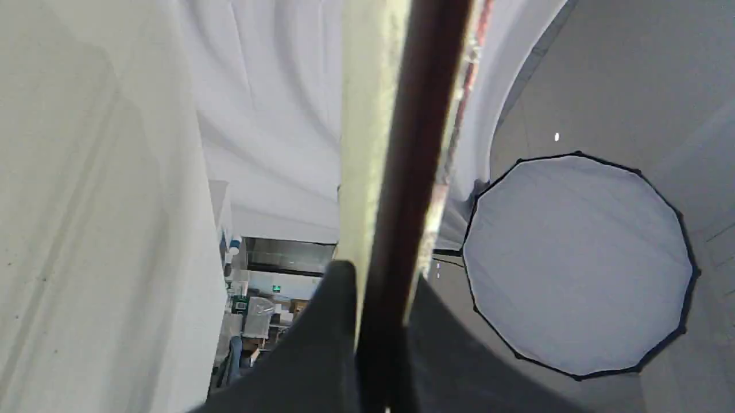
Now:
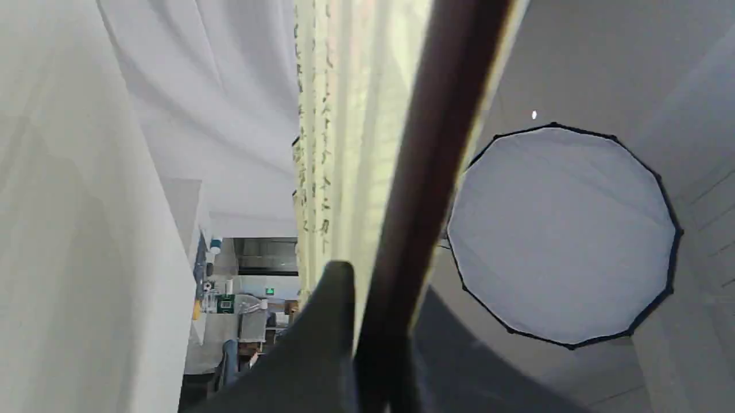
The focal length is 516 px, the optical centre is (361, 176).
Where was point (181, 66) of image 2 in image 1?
[220, 72]
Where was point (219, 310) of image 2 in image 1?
[234, 310]
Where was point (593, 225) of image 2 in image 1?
[609, 258]
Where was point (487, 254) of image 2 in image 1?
[501, 278]
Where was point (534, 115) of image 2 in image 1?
[556, 137]
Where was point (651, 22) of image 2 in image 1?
[684, 56]
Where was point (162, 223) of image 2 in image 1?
[207, 239]
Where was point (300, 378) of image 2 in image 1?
on the gripper
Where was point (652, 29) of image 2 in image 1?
[684, 64]
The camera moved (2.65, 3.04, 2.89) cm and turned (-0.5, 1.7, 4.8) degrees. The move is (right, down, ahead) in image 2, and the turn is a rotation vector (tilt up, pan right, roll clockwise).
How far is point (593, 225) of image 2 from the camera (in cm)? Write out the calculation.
Same point in image 1: (609, 258)
Lens distortion: small
Corrected for the turn = (609, 258) rotated by (0.5, -1.7, -4.8) degrees = (596, 232)
Shift in y = 232 - 225 = 7 px, too small to triangulate
Estimated depth: about 206.9 cm
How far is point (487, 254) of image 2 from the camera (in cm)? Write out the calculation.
Same point in image 1: (501, 278)
Lens distortion: small
Corrected for the turn = (501, 278) rotated by (0.5, -1.7, -4.8) degrees = (492, 261)
Shift in y = 261 - 254 = 7 px, too small to triangulate
Estimated depth: about 206.4 cm
